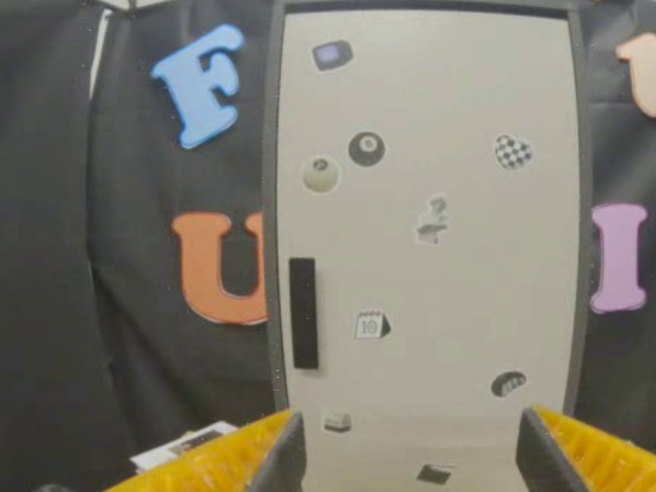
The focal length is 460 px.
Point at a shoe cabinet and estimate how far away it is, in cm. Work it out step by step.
Pixel: (429, 262)
Edge pixels: (264, 265), (587, 265)
Apparent span = 587 − 264 = 323 px
Real span ≈ 38.9 cm
Distance from the camera = focal length × real span ÷ apparent span = 460 × 38.9 ÷ 323 = 55.4 cm
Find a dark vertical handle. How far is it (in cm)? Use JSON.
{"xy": [302, 314], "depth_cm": 52.9}
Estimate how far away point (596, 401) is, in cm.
114.2
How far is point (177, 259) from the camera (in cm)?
108.6
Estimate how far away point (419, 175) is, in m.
0.519
